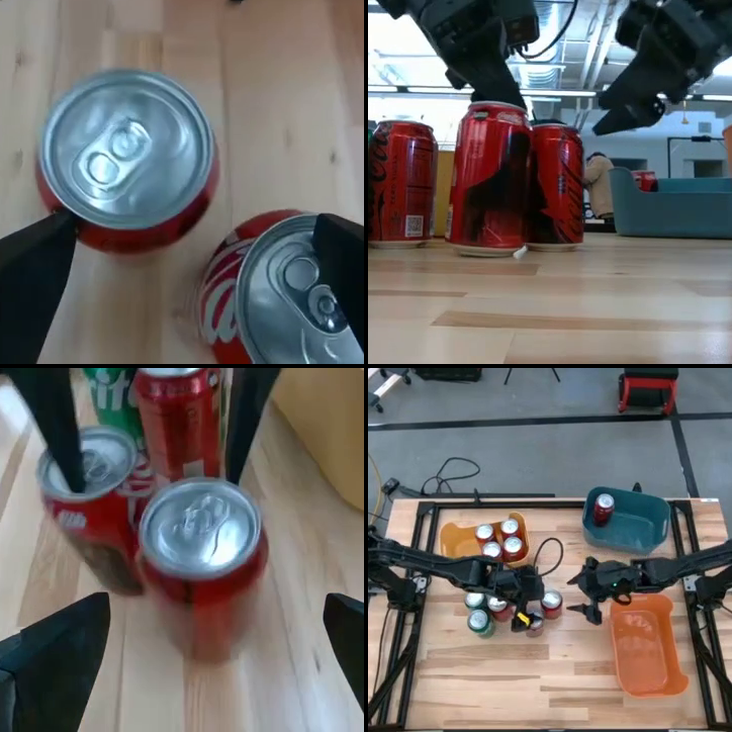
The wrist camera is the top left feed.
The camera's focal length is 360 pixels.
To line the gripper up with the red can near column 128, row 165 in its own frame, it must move 2.1 centimetres up.
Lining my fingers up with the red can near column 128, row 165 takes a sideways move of 2.1 centimetres left.
